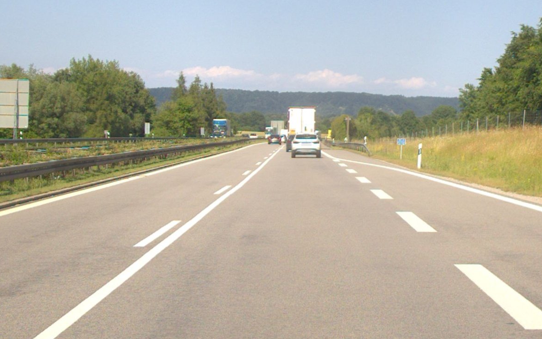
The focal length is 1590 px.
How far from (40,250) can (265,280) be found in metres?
5.09

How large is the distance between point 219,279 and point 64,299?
219 cm

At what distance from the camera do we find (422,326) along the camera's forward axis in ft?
40.4

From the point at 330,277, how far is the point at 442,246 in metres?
4.69

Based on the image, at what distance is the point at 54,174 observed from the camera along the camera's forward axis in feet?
137

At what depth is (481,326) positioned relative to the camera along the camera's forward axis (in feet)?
40.6

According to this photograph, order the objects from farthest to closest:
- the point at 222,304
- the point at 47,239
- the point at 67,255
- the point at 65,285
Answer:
the point at 47,239, the point at 67,255, the point at 65,285, the point at 222,304

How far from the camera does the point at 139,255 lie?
19.2 m

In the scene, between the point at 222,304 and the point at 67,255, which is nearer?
the point at 222,304

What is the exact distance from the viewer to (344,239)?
867 inches

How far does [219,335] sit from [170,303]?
223cm

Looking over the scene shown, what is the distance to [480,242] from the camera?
70.6ft

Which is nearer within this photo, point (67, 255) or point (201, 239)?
point (67, 255)

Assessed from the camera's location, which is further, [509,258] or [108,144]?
[108,144]

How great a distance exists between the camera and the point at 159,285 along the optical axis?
15562 mm

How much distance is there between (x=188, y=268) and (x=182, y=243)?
11.8 feet

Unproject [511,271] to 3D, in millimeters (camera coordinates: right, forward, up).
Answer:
(2622, 17262, -1099)

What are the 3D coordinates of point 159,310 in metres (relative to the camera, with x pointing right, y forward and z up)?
(-0.94, 13.39, -1.18)

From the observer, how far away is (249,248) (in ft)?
66.5

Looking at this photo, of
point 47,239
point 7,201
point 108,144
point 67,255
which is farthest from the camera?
point 108,144

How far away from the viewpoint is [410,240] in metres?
21.9

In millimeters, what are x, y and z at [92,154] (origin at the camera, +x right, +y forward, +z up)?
(-5412, 48349, 458)

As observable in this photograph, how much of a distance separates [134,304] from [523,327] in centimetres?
352
